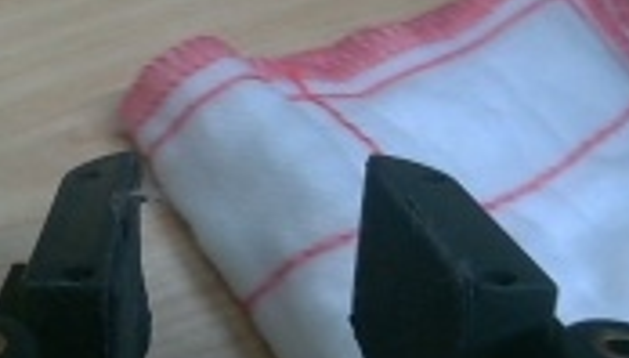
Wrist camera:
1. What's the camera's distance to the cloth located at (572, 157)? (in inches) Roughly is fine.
~7 inches
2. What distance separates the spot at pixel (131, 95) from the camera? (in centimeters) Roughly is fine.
~15 centimeters
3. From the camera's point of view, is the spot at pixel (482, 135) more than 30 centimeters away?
no
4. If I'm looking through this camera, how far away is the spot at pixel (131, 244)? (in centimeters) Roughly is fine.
~9 centimeters
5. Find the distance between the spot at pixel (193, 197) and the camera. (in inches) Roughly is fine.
~5 inches
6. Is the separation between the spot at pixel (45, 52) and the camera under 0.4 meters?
yes
